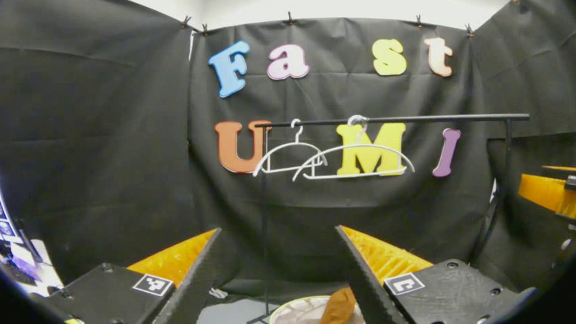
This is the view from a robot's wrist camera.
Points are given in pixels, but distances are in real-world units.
need distance the point at 402,201 to the point at 285,142
Tell me briefly. Answer: 67.6 cm
Is the point at 402,201 nearer to the point the photo was taken from than the point at 131,101? Answer: No
The point at 119,198 to the point at 103,77, how far? Tell me briefly. Answer: Approximately 56.0 cm.
which one is more distant the point at 119,198 or the point at 144,264
Tell me briefly. Answer: The point at 119,198 sits farther back.
How do the point at 285,142 and the point at 103,77 compare, which is closer to the camera? Tell me briefly. Answer: The point at 103,77 is in front.
how far away is the point at 102,174 from the camera in this shot
Tell me briefly. Answer: It's 62.0 cm away.
